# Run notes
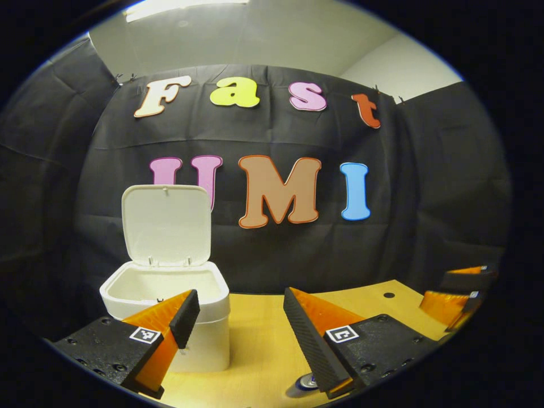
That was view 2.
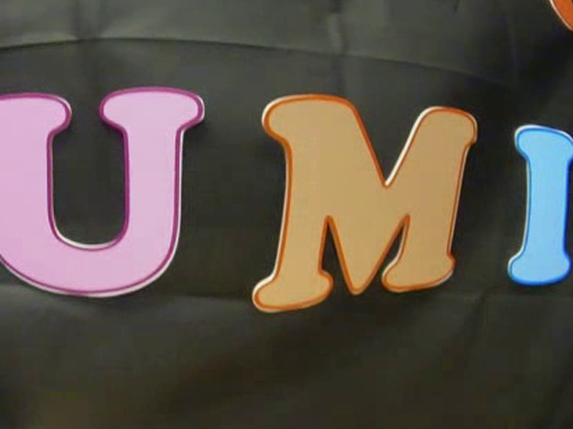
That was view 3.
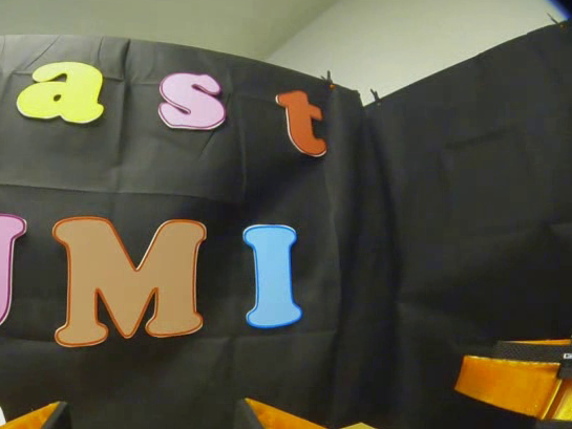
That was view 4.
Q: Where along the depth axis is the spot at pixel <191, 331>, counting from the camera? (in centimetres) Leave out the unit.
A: 65.8
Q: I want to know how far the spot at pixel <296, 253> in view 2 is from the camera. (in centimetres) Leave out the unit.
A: 71.7
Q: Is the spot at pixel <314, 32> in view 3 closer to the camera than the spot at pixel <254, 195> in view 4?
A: Yes.
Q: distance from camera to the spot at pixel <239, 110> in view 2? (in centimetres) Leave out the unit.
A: 67.6
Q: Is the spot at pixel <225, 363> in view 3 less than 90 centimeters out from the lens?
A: Yes.
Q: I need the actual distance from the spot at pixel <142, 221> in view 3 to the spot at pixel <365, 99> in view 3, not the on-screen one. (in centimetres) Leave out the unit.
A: 35.1
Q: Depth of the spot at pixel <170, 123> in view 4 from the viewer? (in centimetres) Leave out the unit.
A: 77.1
